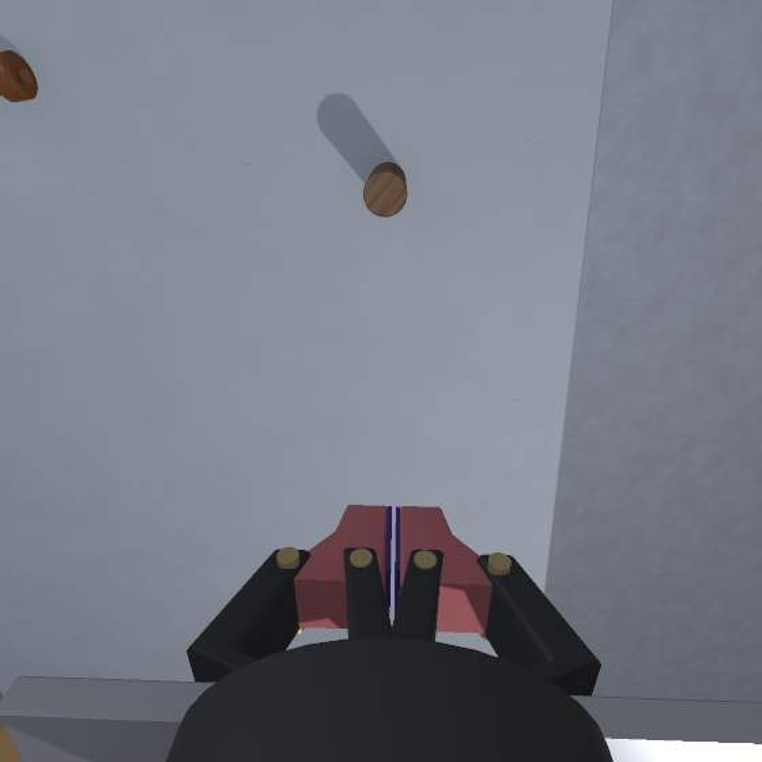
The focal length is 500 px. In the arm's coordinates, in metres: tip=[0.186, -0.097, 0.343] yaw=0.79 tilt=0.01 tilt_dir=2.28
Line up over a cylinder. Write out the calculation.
Cylinder: pixel (385, 189)
Going straight down, the gripper lands at: (398, 240)
Offset right in the picture ≈ -0.009 m
Offset up in the picture ≈ 0.050 m
Picture right, in the arm's axes = (cos(yaw), sin(yaw)) = (cos(0.79), sin(0.79)) = (0.704, 0.710)
Picture up, in the arm's axes = (-sin(yaw), cos(yaw)) = (-0.710, 0.704)
Move = offset right × picture right + offset up × picture up = -0.009 × (0.704, 0.710) + 0.050 × (-0.710, 0.704) = (-0.042, 0.029) m
New position = tip + move = (0.186, -0.097) + (-0.042, 0.029) = (0.144, -0.068) m
Distance to move = √((-0.042)² + 0.029²) = 0.051 m
Lined up before the move (within 0.02 m)? 0.051 ≥ 0.02, so no
